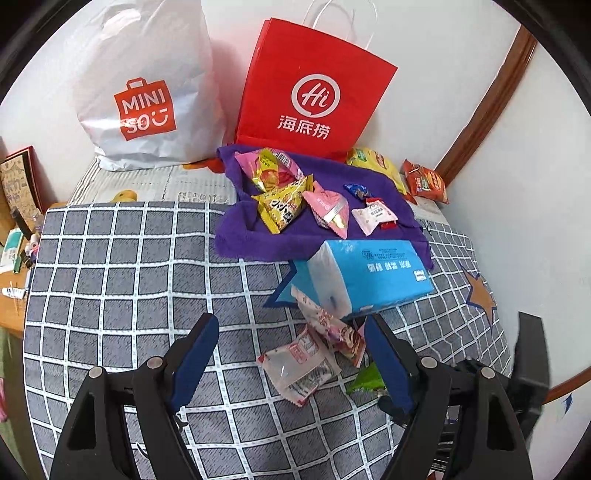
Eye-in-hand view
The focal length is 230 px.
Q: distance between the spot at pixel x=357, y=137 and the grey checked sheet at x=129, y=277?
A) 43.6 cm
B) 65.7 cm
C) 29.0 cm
A
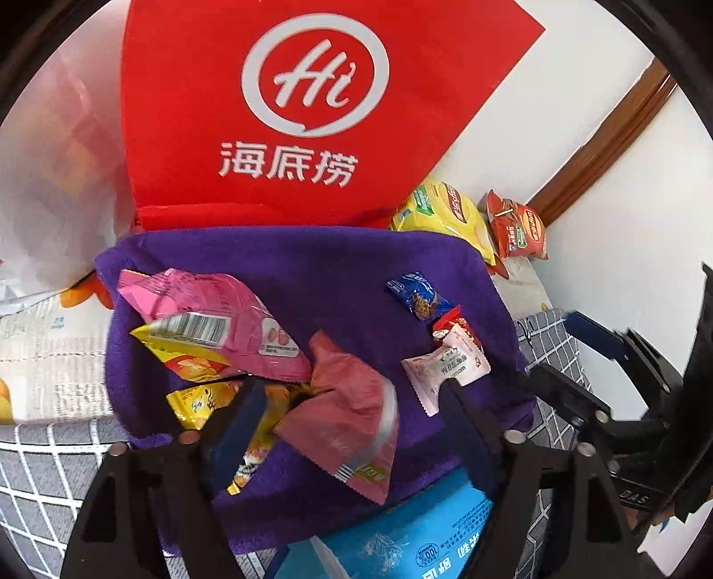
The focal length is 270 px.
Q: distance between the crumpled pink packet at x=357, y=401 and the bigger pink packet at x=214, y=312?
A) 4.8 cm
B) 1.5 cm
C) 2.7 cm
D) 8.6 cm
D
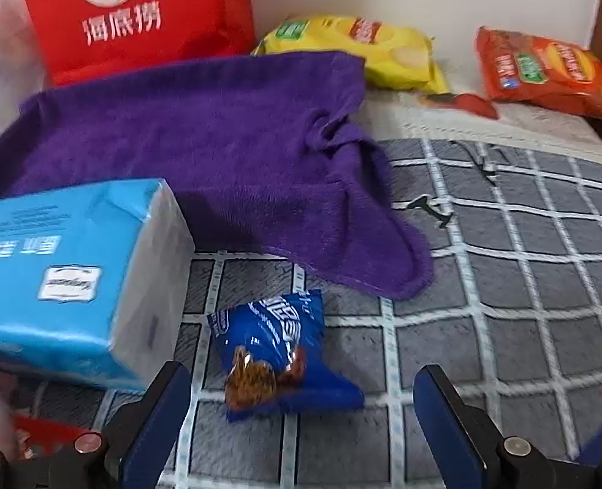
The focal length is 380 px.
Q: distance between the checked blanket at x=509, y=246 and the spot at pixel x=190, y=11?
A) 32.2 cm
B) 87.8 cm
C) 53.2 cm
A
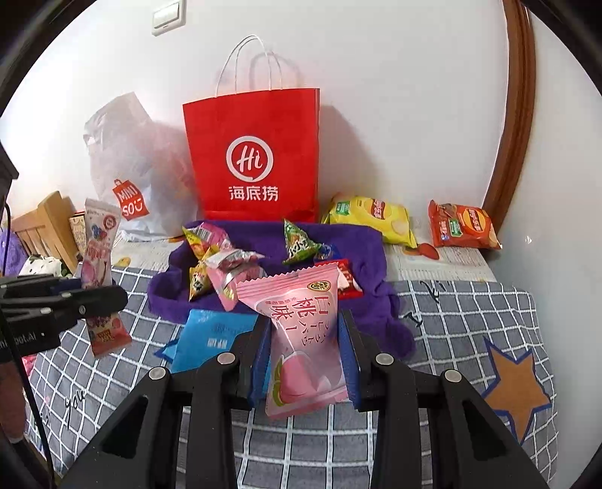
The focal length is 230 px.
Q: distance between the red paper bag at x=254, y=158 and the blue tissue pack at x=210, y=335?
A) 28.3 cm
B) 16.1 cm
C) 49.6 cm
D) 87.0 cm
A
